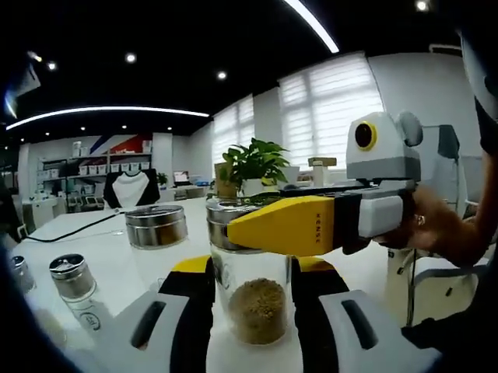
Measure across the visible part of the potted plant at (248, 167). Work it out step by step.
Real span ≈ 35.2 cm
Endpoints: (220, 177), (282, 156)
Span in the image = √((282 − 220)² + (177 − 156)²) = 65 px
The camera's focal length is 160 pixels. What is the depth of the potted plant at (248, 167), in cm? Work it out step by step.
Depth = focal length × real span ÷ span in the image = 160 × 35.2 ÷ 65 = 86.6 cm
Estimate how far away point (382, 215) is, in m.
0.062
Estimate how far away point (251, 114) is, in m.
3.182
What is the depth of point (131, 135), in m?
3.861
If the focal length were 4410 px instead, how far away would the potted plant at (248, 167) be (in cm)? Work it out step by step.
Depth = focal length × real span ÷ span in the image = 4410 × 35.2 ÷ 65 = 2388.2 cm
